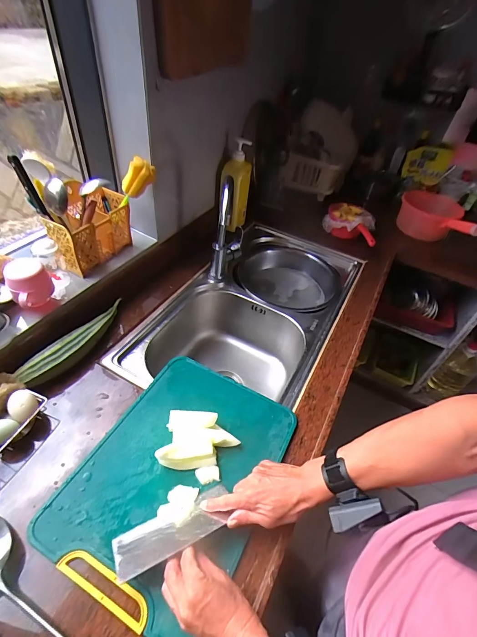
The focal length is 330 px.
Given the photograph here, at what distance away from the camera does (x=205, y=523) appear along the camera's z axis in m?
0.486

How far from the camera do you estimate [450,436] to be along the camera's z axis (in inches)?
14.31

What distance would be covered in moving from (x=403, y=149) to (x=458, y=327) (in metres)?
0.804

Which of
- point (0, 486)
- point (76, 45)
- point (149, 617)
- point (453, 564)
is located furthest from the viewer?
point (76, 45)

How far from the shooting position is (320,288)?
1113 millimetres

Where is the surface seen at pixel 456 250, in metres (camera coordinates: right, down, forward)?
(0.883, -0.274, 1.326)

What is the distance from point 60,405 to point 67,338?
13.4cm

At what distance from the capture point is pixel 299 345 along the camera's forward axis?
90.8cm

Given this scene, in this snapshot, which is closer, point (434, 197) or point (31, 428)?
point (31, 428)

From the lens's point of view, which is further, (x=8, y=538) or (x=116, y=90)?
(x=116, y=90)

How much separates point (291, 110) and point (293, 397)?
1041mm

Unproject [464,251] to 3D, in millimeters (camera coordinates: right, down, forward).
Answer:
(916, -273, 1327)

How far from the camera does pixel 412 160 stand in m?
1.396

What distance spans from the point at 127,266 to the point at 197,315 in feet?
0.933

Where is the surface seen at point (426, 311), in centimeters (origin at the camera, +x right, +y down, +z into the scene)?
(78.6, -2.9, 136.5)

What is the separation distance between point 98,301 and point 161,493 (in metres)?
0.439

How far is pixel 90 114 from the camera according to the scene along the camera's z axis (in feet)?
2.463

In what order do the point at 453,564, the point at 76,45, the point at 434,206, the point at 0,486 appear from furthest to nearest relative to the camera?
the point at 434,206 > the point at 76,45 > the point at 0,486 > the point at 453,564

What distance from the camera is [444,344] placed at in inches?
54.72

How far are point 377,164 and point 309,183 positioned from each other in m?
0.412

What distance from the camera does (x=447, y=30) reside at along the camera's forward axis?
1.075 metres

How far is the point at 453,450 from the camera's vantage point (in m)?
0.366

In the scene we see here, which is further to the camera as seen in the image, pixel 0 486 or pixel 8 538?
pixel 0 486
